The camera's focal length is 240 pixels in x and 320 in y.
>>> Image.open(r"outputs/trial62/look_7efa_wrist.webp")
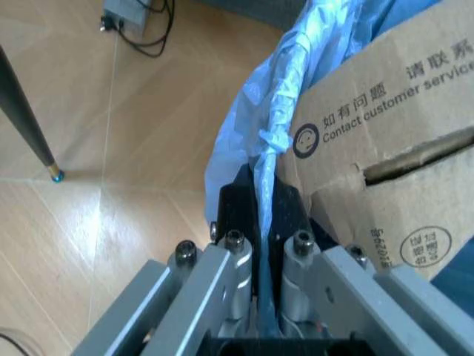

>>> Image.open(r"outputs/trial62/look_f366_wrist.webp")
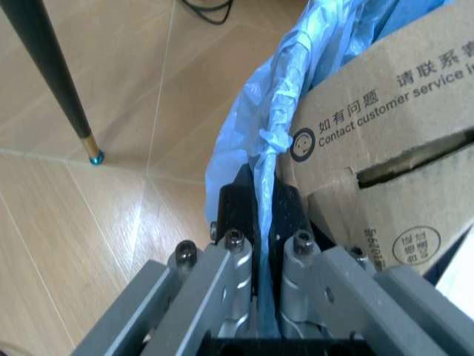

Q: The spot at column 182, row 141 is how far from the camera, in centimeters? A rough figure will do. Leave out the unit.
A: 63
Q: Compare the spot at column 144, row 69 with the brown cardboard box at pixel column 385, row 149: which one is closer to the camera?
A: brown cardboard box at pixel column 385, row 149
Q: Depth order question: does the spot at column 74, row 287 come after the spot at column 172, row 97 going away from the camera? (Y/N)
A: N
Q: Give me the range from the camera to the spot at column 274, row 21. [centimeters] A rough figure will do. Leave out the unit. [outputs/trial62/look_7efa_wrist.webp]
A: 106
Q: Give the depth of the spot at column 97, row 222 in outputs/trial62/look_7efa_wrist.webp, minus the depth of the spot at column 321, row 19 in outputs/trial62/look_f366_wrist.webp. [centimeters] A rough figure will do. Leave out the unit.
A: 62
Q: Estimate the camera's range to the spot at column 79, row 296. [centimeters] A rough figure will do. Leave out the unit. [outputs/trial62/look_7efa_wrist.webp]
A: 70
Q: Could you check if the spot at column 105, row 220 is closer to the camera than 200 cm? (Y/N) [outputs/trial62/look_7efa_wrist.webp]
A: Y
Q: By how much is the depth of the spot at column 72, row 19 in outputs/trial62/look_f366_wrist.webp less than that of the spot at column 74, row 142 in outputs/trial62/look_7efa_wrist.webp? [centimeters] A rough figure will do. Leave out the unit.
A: 10
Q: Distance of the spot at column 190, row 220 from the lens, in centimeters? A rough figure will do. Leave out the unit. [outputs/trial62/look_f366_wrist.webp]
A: 59
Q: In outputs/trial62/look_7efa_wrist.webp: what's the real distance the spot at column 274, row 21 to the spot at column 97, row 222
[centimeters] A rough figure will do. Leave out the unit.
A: 92
